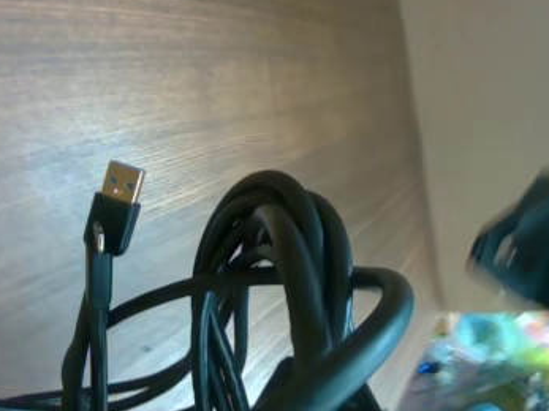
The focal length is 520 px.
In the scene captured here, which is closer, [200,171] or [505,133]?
[200,171]

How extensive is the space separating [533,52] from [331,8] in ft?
1.22

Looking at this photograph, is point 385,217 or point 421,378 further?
point 421,378

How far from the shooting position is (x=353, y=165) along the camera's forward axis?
2.107 feet

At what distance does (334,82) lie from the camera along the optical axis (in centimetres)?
61.1

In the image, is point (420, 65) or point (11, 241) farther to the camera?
point (420, 65)

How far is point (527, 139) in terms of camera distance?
81.1 cm

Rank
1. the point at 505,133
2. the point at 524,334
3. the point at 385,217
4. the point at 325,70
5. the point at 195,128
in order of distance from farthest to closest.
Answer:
1. the point at 524,334
2. the point at 505,133
3. the point at 385,217
4. the point at 325,70
5. the point at 195,128

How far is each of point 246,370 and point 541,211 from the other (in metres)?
0.29

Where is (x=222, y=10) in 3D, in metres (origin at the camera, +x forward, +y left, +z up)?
(0.435, 0.043, 0.164)

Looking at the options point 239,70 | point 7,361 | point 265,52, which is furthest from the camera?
point 265,52

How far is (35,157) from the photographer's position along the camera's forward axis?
288 mm

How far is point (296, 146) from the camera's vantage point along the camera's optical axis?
0.53m

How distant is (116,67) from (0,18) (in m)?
0.07

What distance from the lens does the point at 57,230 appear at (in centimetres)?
29.6

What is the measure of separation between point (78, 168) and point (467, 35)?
2.321ft

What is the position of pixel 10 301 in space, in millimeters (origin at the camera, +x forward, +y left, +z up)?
(272, 133, -49)

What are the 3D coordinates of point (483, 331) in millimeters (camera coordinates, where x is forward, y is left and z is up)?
(2394, -1011, -609)

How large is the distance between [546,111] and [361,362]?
0.84m

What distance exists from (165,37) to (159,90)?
4.1 cm

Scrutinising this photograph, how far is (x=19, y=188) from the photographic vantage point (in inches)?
11.01

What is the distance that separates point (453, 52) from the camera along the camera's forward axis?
0.83 metres

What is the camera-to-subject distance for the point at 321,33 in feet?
1.93
